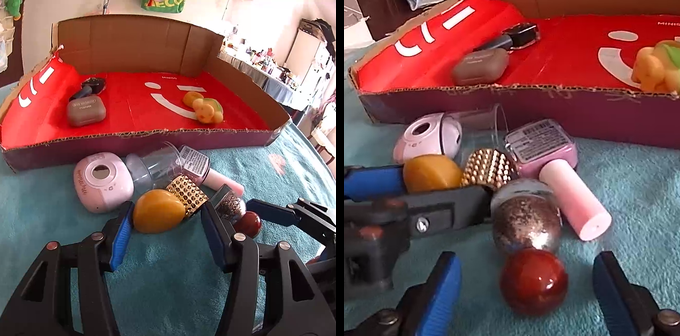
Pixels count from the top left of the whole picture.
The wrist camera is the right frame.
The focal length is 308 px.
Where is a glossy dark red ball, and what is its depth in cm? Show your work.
Pixel: (534, 282)
Edges: (499, 282), (569, 282)
Apparent span = 569 - 499 = 70 px
Real span: about 2.5 cm
Distance from the camera = focal length * real span / apparent span = 308 * 2.5 / 70 = 11.0 cm
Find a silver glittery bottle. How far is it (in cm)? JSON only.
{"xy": [527, 226], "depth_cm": 11.4}
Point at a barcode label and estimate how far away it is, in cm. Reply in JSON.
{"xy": [534, 142], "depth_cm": 16.5}
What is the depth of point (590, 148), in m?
0.179
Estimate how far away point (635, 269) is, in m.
0.121
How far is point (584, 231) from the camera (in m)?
0.130
